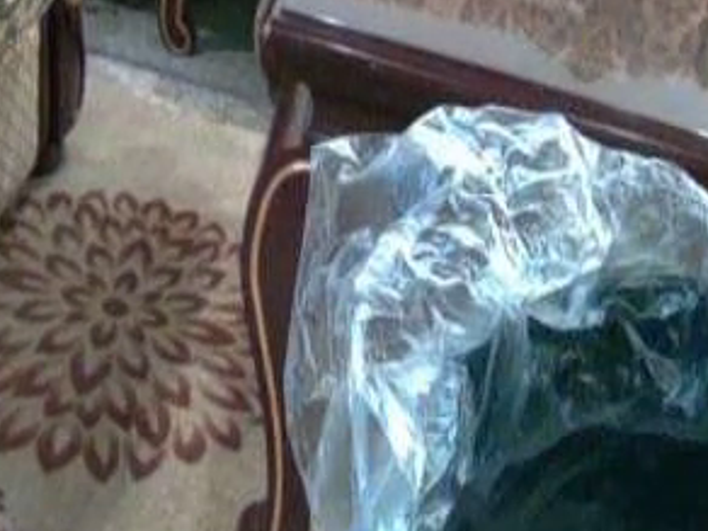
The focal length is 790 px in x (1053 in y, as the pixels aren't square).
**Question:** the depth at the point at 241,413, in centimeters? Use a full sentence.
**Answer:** The point at 241,413 is at a depth of 108.7 cm.

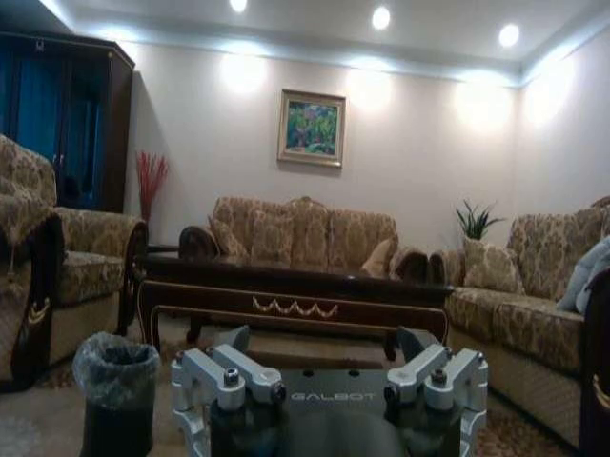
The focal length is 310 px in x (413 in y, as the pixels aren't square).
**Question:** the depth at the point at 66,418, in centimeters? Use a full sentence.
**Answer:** The point at 66,418 is at a depth of 127.6 cm.

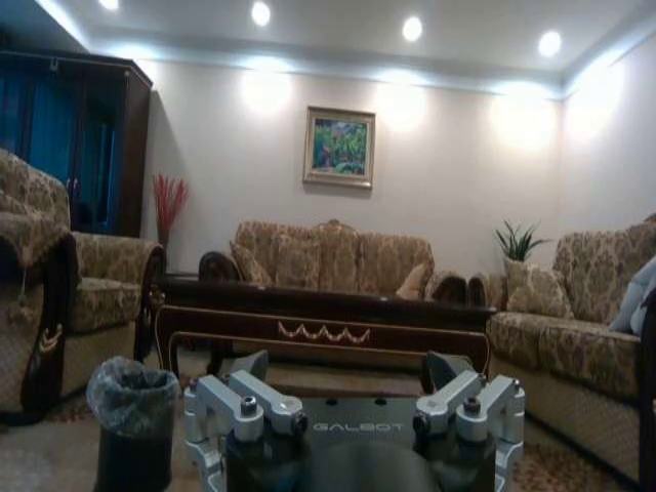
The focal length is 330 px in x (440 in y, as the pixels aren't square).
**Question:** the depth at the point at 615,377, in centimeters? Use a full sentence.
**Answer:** The point at 615,377 is at a depth of 134.7 cm.

